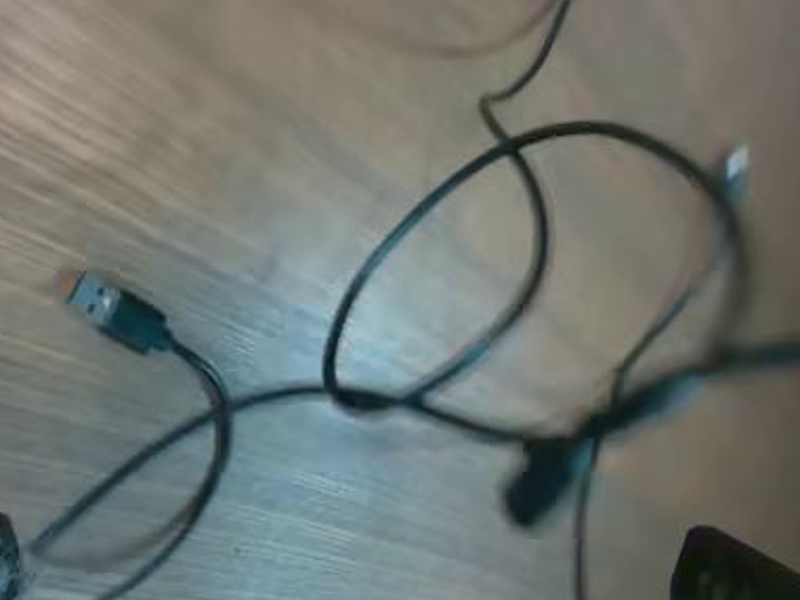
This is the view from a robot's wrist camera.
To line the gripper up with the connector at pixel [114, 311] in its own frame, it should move 75 millimeters to the left and 20 millimeters down.
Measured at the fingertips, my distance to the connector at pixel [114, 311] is 143 millimeters.
